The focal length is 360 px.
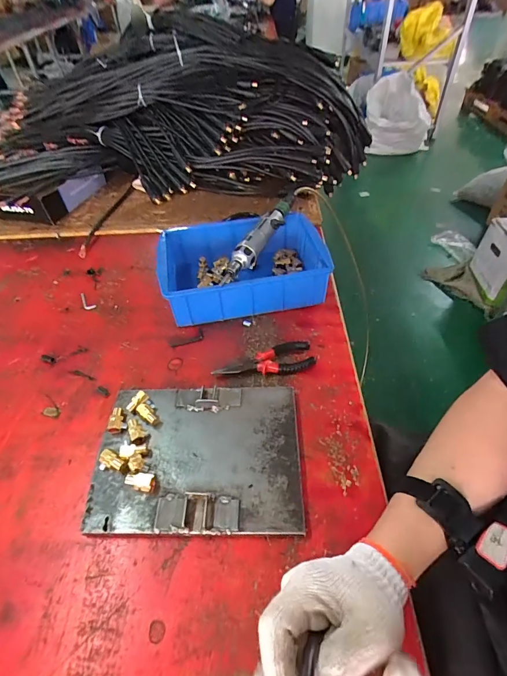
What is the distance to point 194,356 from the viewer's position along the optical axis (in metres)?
0.583

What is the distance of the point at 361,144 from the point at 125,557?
1.145 metres

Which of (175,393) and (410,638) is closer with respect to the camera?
(410,638)

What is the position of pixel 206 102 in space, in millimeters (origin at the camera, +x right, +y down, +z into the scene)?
(-121, -613, 927)

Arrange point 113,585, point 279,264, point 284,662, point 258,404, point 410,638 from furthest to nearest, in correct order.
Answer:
point 279,264 → point 258,404 → point 113,585 → point 410,638 → point 284,662

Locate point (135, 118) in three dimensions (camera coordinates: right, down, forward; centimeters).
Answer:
(-31.4, -58.5, 94.8)

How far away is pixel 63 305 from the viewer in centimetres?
68.3

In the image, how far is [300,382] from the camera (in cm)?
54.0

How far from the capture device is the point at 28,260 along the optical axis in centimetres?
78.0

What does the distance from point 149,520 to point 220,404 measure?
0.546ft

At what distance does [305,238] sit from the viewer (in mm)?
671

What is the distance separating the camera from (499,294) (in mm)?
1570

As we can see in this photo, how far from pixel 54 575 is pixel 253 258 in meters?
0.500

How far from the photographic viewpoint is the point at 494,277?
159.6 cm

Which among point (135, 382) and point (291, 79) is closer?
point (135, 382)

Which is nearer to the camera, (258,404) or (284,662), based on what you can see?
(284,662)

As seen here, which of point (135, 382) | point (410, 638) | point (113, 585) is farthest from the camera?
point (135, 382)

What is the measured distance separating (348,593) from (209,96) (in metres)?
1.060

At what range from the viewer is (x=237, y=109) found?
94.0 centimetres

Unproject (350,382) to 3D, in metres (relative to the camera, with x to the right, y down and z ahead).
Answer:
(0.145, 0.067, 0.532)

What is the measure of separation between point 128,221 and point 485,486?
0.858 m

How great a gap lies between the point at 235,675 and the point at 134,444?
253mm

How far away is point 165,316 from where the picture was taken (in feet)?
2.118
